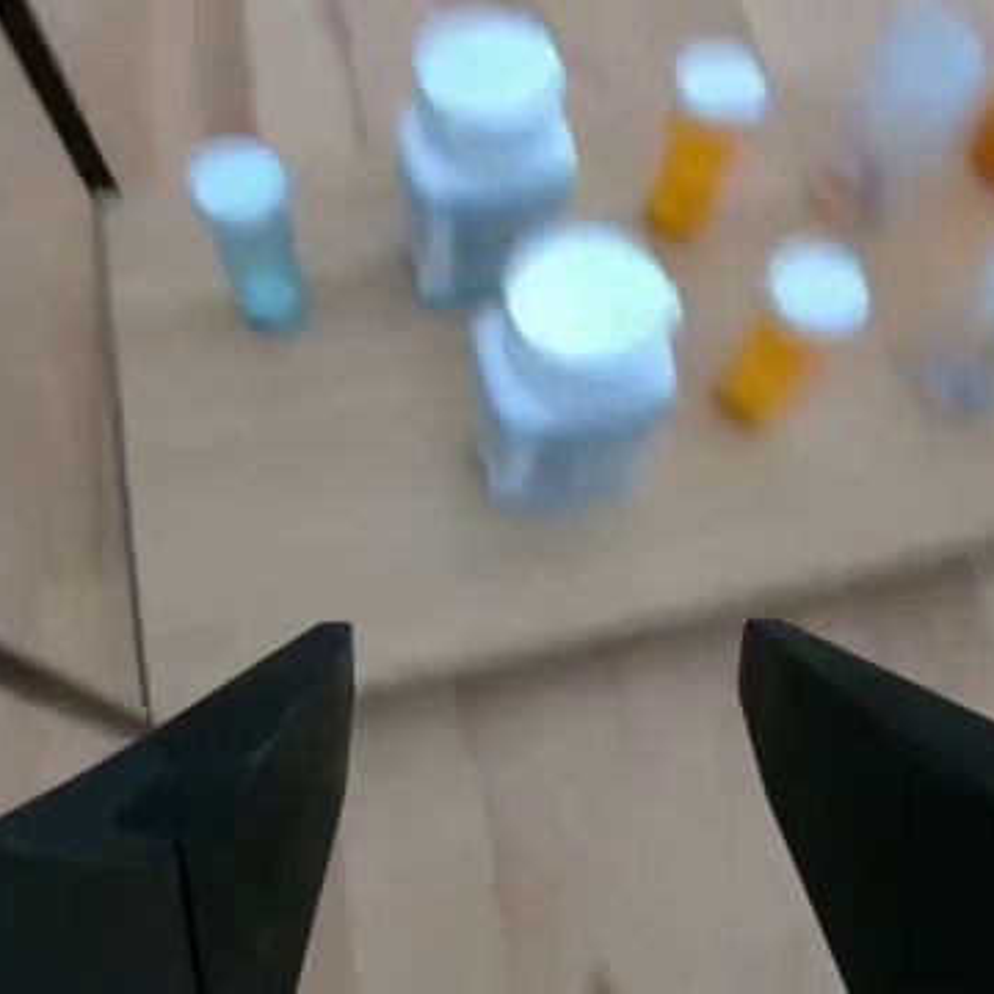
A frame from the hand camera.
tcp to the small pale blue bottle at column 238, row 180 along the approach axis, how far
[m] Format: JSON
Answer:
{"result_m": 0.168}
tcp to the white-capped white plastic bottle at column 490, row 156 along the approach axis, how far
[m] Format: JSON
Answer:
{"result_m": 0.163}
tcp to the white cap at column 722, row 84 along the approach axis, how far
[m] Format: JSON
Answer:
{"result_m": 0.196}
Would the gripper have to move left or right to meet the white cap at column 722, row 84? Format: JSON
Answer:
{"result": "right"}
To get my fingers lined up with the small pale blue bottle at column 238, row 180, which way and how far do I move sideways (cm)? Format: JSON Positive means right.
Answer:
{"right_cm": -7.3}
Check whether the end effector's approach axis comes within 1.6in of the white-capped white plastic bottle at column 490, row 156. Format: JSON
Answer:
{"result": false}
